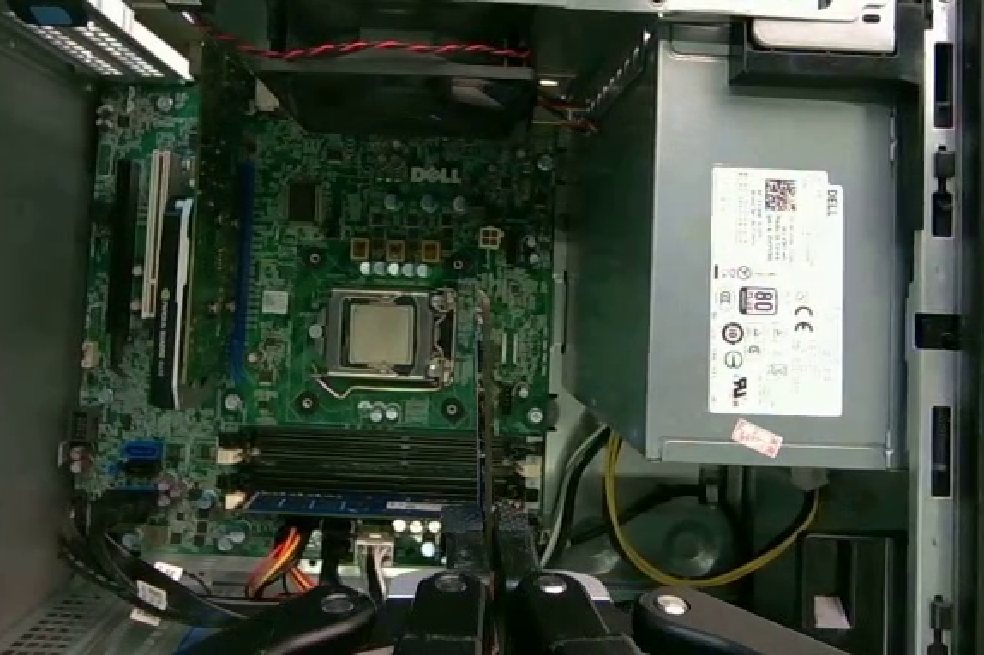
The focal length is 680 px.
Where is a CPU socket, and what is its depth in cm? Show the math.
Pixel: (388, 336)
Endpoints: (325, 341), (454, 344)
Size in pixels = sqrt((454 - 325)**2 + (344 - 341)**2) = 129 px
Actual size ~ 6.6 cm
Depth = focal length * actual size / size in pixels = 680 * 6.6 / 129 = 34.8 cm
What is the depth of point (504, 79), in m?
0.220
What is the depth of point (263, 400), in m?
0.351
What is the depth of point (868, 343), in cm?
21.3
